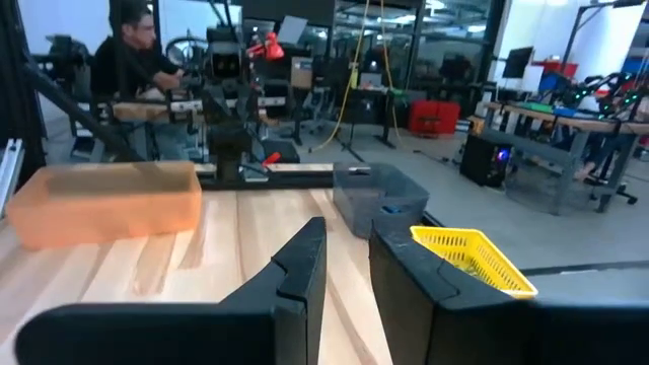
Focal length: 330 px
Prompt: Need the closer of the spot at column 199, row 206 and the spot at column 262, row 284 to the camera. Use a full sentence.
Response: When the spot at column 199, row 206 and the spot at column 262, row 284 are compared by distance to the camera, the closer is the spot at column 262, row 284.

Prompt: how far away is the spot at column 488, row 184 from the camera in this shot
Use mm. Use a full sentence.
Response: The camera is separated from the spot at column 488, row 184 by 3530 mm.

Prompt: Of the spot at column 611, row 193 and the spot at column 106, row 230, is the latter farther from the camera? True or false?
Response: false

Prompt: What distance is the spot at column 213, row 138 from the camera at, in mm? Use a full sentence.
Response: The spot at column 213, row 138 appears at a camera distance of 674 mm.

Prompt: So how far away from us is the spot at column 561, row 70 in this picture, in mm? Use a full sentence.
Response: Measured from the camera, the spot at column 561, row 70 is 3968 mm away.

